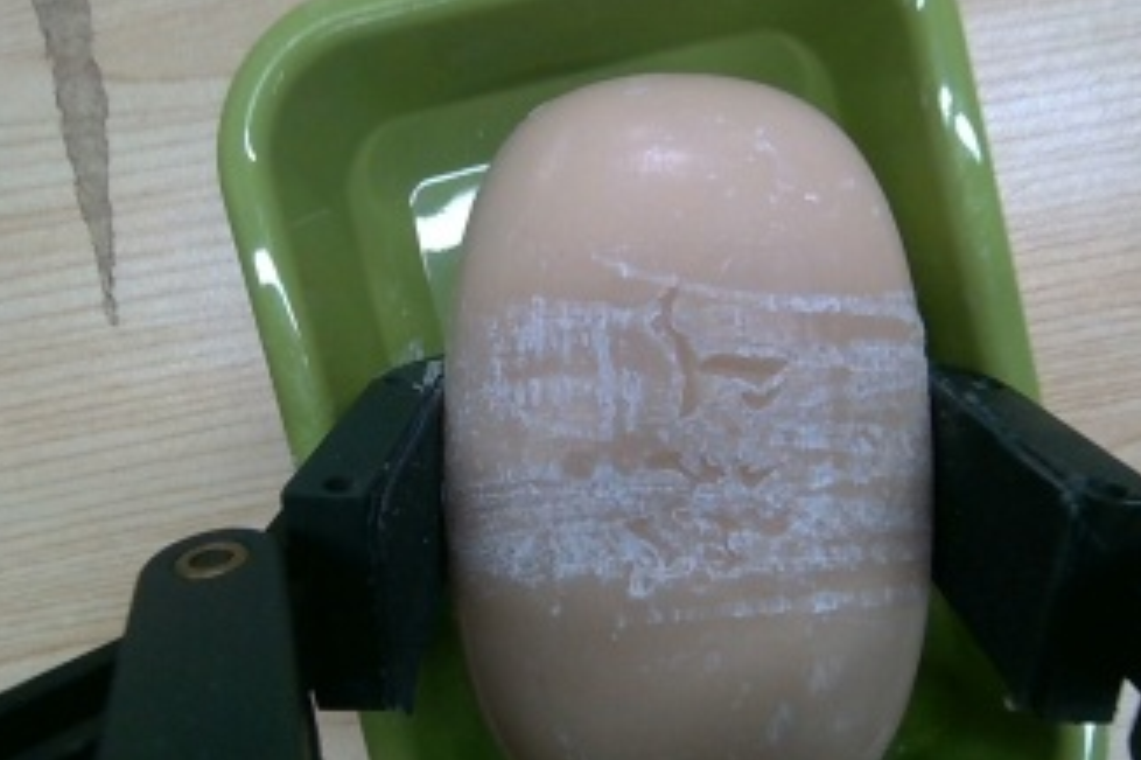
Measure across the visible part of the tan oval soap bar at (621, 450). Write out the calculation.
True span ≈ 4.9 cm
Endpoints: (449, 450), (925, 450)
Apparent span = 925 − 449 = 476 px
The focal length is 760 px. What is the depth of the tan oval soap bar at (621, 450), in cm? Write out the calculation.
Distance from the camera = focal length × true span / apparent span = 760 × 4.9 / 476 = 7.8 cm
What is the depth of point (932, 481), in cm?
8.2
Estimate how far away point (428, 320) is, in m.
0.117
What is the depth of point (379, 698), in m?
0.071
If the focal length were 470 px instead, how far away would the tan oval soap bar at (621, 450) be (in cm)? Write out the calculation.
Distance from the camera = focal length × true span / apparent span = 470 × 4.9 / 476 = 4.8 cm
